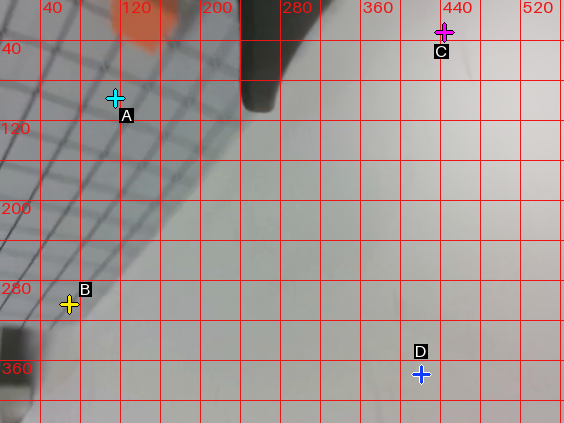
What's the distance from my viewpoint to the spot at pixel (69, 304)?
70.4 cm
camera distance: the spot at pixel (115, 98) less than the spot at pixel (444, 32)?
Nope
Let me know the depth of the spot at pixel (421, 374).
28.2 cm
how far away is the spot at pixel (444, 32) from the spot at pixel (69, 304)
57.7 cm
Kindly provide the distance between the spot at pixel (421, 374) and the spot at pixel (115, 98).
32.2 cm
